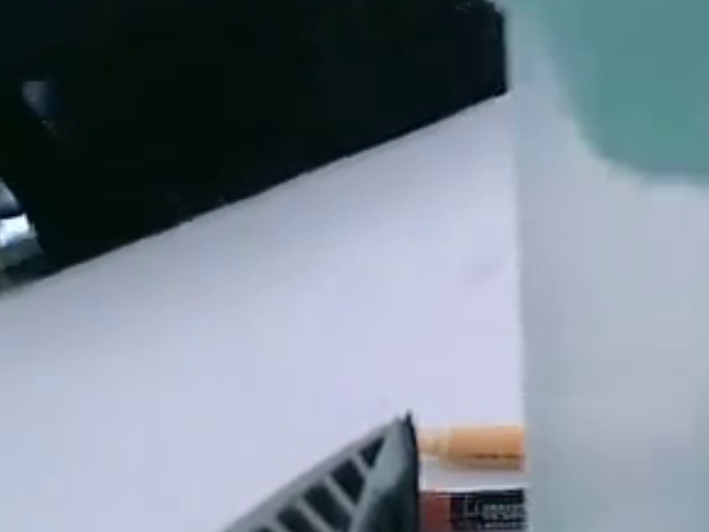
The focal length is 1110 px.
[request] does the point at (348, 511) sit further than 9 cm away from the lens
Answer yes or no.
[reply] Yes
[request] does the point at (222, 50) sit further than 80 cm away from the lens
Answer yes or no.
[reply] No
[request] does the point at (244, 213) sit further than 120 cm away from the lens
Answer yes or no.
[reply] No
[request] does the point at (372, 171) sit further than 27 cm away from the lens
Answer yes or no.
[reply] Yes
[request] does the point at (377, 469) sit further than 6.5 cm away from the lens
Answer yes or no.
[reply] Yes
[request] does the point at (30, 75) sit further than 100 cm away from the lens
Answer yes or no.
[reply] No
